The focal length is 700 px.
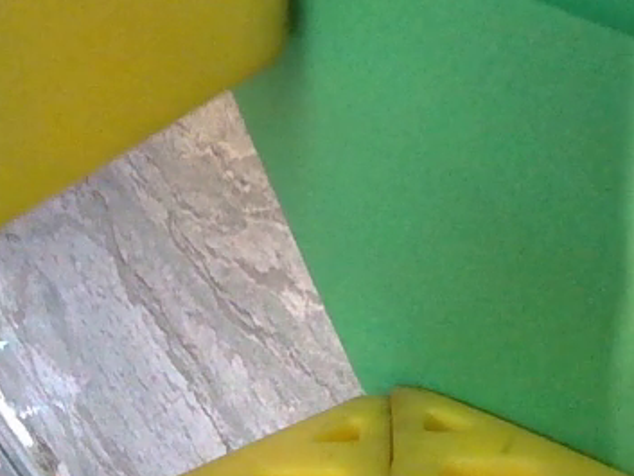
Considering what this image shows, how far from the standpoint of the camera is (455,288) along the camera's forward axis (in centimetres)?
7.9

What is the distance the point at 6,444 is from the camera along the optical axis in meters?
0.259

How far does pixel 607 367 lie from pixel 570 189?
0.018m

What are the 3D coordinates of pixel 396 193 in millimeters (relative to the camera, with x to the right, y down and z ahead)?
(9, -5, 80)

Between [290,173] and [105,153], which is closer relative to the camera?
[105,153]

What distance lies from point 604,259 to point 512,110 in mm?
16

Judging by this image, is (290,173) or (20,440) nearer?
(290,173)

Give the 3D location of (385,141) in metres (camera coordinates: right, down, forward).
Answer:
(0.008, -0.011, 0.079)

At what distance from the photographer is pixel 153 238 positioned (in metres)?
0.132

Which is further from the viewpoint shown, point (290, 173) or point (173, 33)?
point (290, 173)

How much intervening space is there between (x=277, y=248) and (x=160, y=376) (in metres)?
0.058

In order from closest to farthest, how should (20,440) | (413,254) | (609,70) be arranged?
(609,70)
(413,254)
(20,440)

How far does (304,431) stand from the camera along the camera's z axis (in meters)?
0.083

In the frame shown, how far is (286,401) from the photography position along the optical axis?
0.118 m

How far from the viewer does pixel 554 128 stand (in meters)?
0.062

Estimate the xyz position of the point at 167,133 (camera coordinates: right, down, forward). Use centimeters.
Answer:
(-2.4, -1.7, 11.7)

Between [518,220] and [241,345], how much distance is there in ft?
0.214

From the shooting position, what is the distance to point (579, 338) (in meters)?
0.069

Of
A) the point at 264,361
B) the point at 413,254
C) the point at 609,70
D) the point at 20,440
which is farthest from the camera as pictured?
the point at 20,440

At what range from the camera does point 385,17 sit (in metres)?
0.072

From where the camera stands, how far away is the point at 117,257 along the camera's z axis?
146 millimetres

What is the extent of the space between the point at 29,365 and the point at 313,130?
0.510 ft

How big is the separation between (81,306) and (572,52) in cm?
13.7
